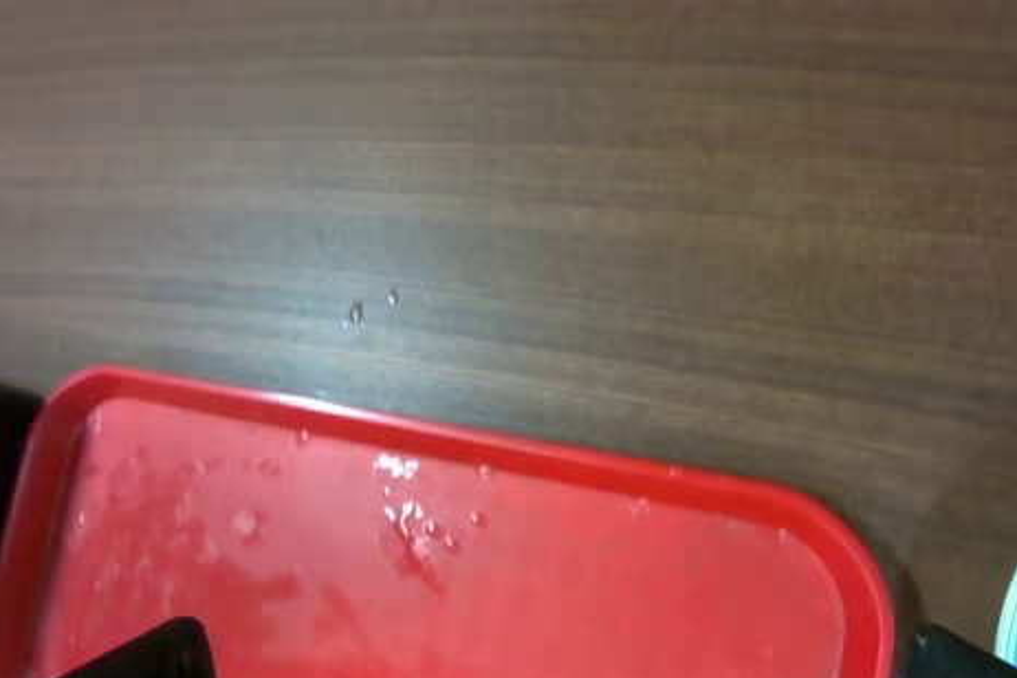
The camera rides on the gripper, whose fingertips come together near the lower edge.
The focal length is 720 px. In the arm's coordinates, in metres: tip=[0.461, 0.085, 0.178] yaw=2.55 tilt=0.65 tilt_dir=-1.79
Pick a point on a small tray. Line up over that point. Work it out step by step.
Small tray: pixel (509, 615)
Where the gripper would land: (685, 565)
Offset right in the picture ≈ -0.071 m
Offset up in the picture ≈ -0.022 m
Picture right, in the arm's axes = (cos(yaw), sin(yaw)) = (cos(2.55), sin(2.55)) = (-0.830, 0.558)
Picture up, in the arm's axes = (-sin(yaw), cos(yaw)) = (-0.558, -0.830)
Move = offset right × picture right + offset up × picture up = -0.071 × (-0.830, 0.558) + (-0.022) × (-0.558, -0.830) = (0.071, -0.021) m
Goal = tip + move = (0.461, 0.085) + (0.071, -0.021) = (0.532, 0.064) m
Length of the move = √(0.071² + (-0.021)²) = 0.074 m
Lined up already (within 0.02 m)? 0.074 ≥ 0.02, so no
